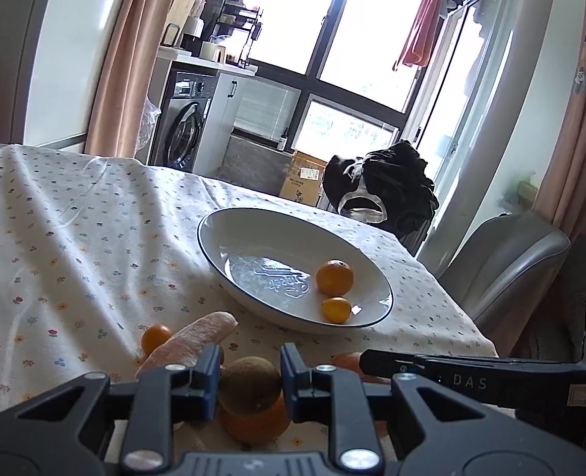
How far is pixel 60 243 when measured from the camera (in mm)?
278

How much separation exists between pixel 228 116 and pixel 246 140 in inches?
12.24

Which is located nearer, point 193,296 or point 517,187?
point 193,296

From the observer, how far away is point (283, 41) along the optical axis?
2659mm

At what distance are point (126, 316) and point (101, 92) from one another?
1094 mm

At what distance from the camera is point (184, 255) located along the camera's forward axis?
347 millimetres

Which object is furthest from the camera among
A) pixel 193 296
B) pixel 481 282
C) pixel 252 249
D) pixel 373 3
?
pixel 373 3

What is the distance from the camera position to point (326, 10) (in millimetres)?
2486

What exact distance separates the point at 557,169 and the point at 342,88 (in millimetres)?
1964

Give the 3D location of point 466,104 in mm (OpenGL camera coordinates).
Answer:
(812, 620, -1497)

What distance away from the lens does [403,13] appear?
7.692 ft

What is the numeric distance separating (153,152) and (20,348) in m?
1.609

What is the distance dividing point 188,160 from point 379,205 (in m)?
1.273

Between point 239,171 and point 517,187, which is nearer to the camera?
point 517,187

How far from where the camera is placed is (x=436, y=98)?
209.7cm

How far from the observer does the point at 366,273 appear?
408 mm

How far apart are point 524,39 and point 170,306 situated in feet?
4.959

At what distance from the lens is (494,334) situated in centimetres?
115.2

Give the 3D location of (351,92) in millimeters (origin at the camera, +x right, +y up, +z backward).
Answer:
(473, 1124, -2690)

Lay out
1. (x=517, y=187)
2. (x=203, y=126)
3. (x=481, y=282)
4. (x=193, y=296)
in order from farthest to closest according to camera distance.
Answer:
1. (x=203, y=126)
2. (x=517, y=187)
3. (x=481, y=282)
4. (x=193, y=296)

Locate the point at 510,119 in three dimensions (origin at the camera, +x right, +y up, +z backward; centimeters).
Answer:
(83.1, 45.6, -117.0)

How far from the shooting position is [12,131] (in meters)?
0.764

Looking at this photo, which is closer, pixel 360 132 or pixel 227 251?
pixel 227 251
